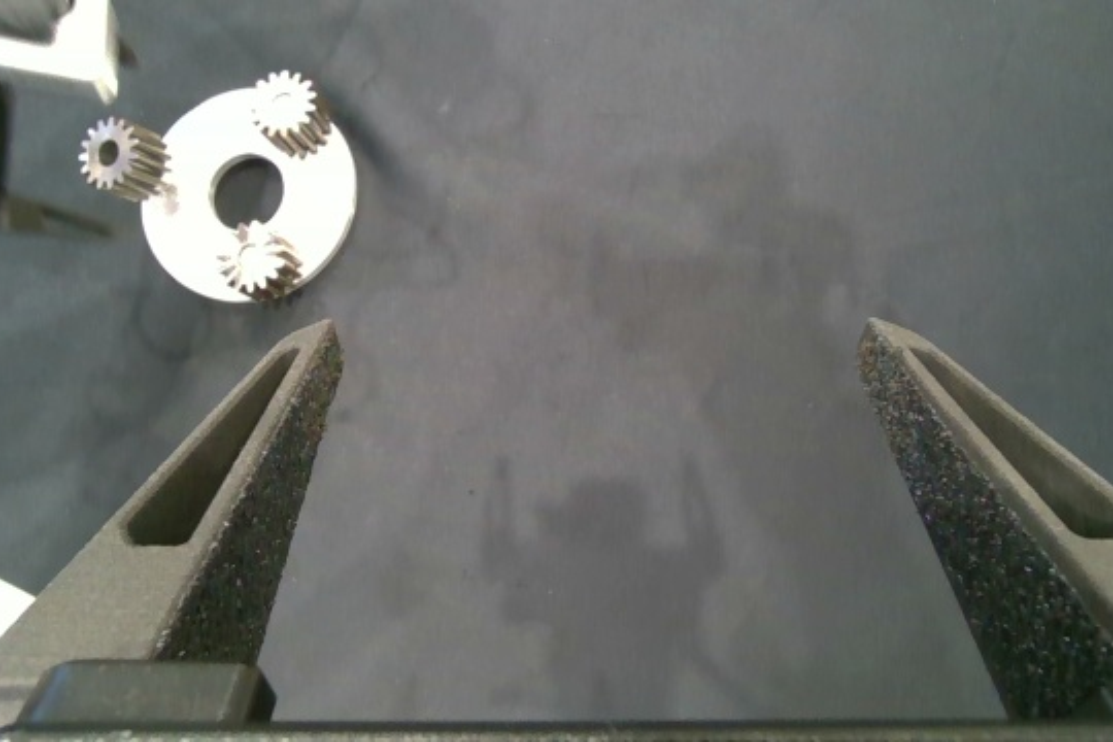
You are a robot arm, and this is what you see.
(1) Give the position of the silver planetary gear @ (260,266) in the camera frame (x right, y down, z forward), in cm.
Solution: -16.2, -6.2, 39.2
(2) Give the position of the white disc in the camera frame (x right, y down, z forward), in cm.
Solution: -20.3, -14.8, 41.7
